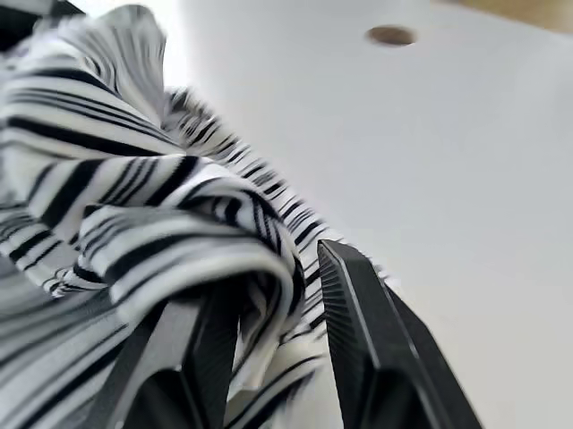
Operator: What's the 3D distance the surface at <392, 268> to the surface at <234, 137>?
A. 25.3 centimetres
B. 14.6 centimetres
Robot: B. 14.6 centimetres
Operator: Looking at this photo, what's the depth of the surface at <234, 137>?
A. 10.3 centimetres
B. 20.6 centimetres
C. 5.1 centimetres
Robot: B. 20.6 centimetres
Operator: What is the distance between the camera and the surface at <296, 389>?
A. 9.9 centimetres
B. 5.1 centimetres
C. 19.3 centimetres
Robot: A. 9.9 centimetres
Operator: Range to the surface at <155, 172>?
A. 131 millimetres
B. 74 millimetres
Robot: B. 74 millimetres
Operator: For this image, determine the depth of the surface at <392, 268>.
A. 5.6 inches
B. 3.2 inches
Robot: A. 5.6 inches
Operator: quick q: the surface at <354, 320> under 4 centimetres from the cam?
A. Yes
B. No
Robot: B. No
